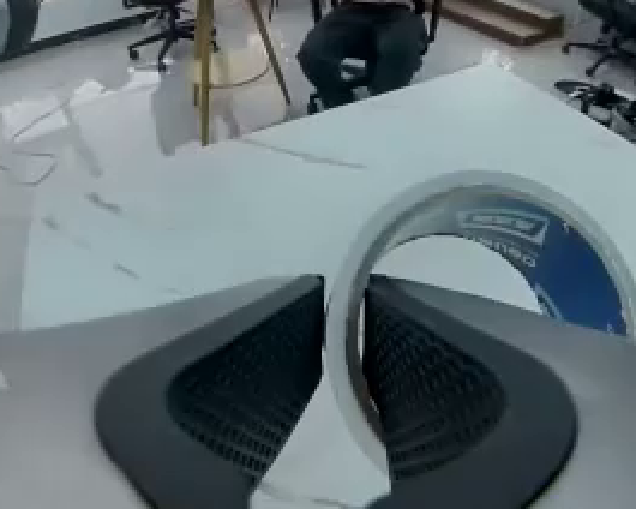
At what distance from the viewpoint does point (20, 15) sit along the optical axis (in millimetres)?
84

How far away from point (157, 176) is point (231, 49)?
7.298ft

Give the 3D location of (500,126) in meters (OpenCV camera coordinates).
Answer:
(0.243, -0.155, 0.422)

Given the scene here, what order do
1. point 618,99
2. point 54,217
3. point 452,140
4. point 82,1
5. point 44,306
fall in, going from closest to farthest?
point 44,306
point 54,217
point 452,140
point 618,99
point 82,1

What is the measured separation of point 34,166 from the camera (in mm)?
1635

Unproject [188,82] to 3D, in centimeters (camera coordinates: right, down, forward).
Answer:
(-80.8, -97.0, 195.1)

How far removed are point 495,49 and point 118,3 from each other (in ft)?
10.37

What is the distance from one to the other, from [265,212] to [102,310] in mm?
168

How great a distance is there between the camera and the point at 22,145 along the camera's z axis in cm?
172.6

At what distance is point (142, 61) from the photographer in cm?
216.0

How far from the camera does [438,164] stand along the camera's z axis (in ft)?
1.27

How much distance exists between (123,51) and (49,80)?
59.2 centimetres

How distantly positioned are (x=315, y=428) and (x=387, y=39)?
133.5cm

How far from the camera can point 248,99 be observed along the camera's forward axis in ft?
5.89

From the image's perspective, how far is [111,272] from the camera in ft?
1.05

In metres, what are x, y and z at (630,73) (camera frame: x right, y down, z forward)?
(2.276, -1.091, 1.843)

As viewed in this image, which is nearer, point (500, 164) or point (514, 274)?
point (514, 274)

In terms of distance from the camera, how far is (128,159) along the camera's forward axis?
1611 millimetres

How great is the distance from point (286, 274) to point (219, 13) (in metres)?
3.05

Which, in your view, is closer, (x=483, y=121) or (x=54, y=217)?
(x=54, y=217)

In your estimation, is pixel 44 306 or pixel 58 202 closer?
pixel 44 306

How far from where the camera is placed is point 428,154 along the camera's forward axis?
39.9cm

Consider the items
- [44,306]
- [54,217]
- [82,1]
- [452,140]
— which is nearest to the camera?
[44,306]
